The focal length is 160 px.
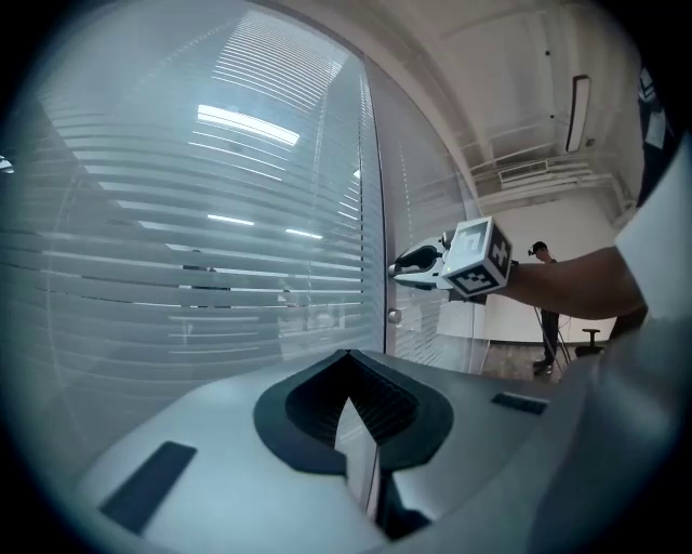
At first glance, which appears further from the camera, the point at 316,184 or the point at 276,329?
the point at 316,184

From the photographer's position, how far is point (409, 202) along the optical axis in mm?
462

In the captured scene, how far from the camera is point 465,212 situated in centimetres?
112.3

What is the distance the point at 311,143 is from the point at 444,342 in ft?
2.486

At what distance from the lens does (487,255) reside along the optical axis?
0.483ft

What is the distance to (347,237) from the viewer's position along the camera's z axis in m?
0.284

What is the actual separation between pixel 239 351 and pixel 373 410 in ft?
0.551

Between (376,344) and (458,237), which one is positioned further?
(376,344)

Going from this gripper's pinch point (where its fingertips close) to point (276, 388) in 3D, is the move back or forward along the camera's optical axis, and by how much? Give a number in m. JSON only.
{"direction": "back", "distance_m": 0.049}

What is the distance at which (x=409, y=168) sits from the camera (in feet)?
1.630

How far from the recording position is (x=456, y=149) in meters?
1.618

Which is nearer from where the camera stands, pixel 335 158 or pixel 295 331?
pixel 295 331

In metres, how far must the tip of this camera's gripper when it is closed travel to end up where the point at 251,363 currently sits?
0.152

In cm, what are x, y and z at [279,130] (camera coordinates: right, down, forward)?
(-11.3, -24.0, 20.6)

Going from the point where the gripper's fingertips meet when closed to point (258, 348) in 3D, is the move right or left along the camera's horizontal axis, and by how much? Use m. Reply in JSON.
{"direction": "left", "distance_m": 0.119}

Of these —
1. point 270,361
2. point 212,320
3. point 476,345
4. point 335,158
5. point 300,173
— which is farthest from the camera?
point 476,345

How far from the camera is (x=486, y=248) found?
0.150 meters

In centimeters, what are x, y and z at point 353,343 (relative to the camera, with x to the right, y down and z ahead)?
(1.0, 12.1, 27.4)

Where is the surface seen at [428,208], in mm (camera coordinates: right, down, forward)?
(312, -257, 565)

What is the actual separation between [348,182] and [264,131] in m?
0.175

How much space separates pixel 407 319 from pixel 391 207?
27.7cm

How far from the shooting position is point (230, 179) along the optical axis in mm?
165

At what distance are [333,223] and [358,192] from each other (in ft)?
0.339

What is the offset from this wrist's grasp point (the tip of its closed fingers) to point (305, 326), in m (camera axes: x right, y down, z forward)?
(-0.068, 0.020, 0.112)

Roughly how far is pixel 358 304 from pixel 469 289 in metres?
0.180

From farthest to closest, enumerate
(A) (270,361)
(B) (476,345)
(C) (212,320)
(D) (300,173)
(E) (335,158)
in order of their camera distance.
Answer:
1. (B) (476,345)
2. (E) (335,158)
3. (D) (300,173)
4. (A) (270,361)
5. (C) (212,320)

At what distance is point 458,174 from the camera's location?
1254 mm
